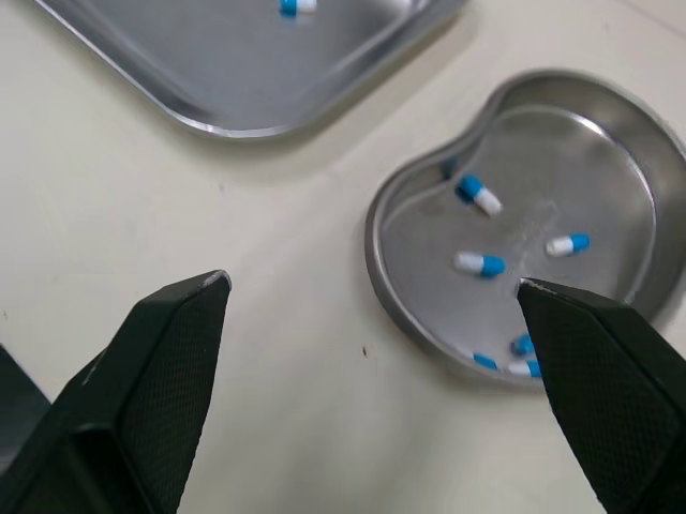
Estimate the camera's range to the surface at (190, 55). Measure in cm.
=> That's 21.4 cm.
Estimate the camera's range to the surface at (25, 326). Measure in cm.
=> That's 15.6 cm.
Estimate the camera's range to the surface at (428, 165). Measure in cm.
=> That's 17.7 cm.
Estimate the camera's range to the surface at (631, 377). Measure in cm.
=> That's 6.3 cm.
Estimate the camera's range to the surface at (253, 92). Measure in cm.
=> That's 20.9 cm.
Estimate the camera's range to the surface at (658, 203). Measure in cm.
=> That's 20.0 cm.
